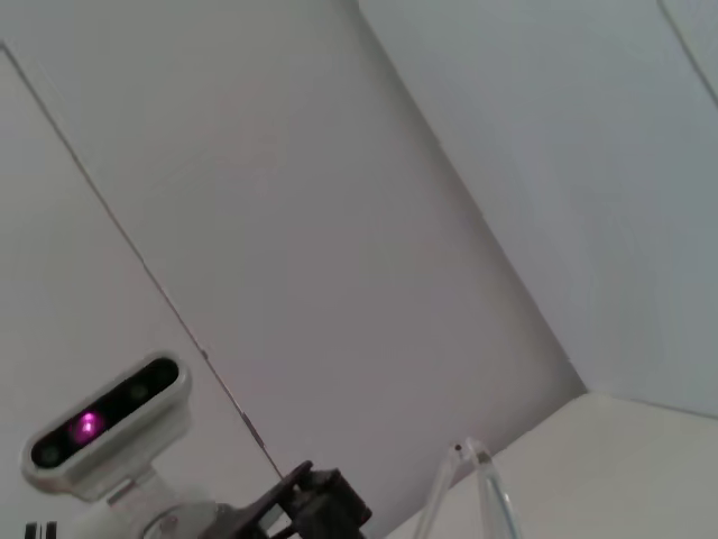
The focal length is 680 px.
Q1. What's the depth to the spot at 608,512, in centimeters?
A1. About 58.0 centimeters from the camera.

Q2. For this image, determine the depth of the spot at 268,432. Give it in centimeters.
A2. About 73.2 centimeters from the camera.

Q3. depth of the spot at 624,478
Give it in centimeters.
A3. 61.2 centimeters or so.

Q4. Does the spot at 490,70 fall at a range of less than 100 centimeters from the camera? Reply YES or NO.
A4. YES

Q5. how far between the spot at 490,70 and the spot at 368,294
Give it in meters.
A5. The distance is about 0.277 meters.

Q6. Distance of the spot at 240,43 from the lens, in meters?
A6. That's 0.731 meters.

